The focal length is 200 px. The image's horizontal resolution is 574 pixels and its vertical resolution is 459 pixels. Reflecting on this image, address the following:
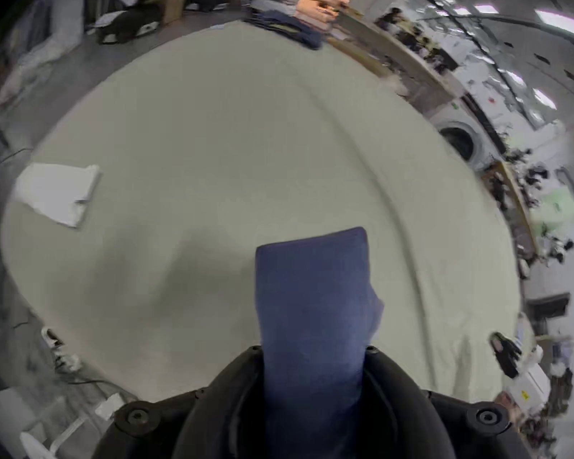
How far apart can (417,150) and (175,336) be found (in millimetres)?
681

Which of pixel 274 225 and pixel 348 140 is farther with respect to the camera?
pixel 348 140

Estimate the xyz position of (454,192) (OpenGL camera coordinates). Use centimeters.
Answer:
(55.1, 14.1, -52.6)

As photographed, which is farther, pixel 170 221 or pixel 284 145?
pixel 284 145

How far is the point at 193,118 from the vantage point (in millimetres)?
252

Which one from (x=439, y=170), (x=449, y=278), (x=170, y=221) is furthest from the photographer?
(x=439, y=170)

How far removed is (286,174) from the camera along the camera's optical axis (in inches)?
10.77

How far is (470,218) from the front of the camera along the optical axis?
526 mm

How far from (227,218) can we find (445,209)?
542 mm

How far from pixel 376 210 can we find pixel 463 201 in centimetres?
52.9

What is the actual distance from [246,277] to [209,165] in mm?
142

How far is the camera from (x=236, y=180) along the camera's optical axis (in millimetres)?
243

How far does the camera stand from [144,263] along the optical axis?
0.177 meters

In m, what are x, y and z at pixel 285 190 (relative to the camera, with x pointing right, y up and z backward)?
(-0.002, 0.051, -0.265)

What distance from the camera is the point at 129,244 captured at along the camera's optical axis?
173 millimetres

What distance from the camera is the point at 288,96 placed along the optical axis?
0.342 m

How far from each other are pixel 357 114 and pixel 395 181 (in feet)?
0.619

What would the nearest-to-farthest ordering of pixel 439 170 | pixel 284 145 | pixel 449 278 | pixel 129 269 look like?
pixel 129 269 → pixel 284 145 → pixel 449 278 → pixel 439 170

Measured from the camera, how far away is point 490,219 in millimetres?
661

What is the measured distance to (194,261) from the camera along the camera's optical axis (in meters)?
0.199

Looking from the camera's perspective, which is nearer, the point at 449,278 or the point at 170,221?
the point at 170,221

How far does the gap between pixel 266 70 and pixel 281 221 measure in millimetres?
348

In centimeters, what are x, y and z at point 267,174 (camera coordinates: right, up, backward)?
(-2.6, 7.2, -26.3)
